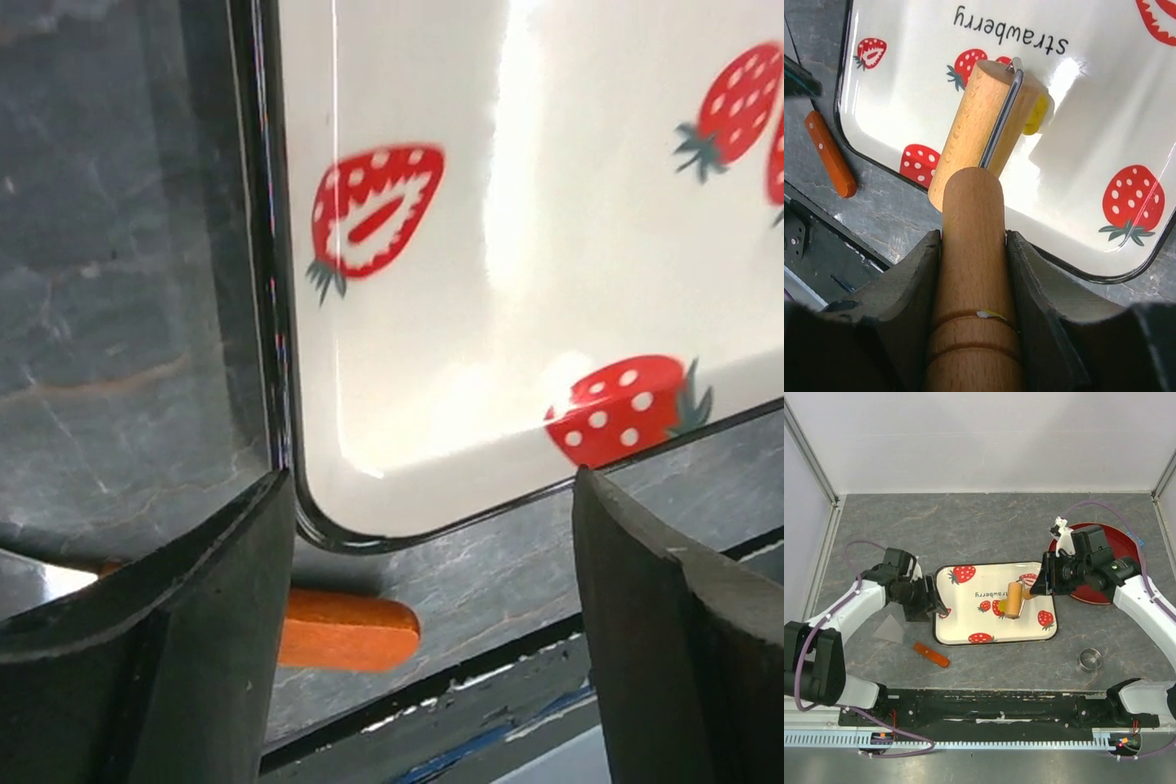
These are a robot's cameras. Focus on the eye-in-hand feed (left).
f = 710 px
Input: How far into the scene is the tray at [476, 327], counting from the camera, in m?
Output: 0.208
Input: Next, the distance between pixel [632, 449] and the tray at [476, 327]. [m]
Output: 0.093
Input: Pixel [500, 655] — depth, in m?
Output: 0.338
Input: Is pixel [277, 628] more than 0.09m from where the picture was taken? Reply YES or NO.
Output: YES.
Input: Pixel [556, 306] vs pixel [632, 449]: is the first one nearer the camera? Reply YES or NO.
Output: YES.
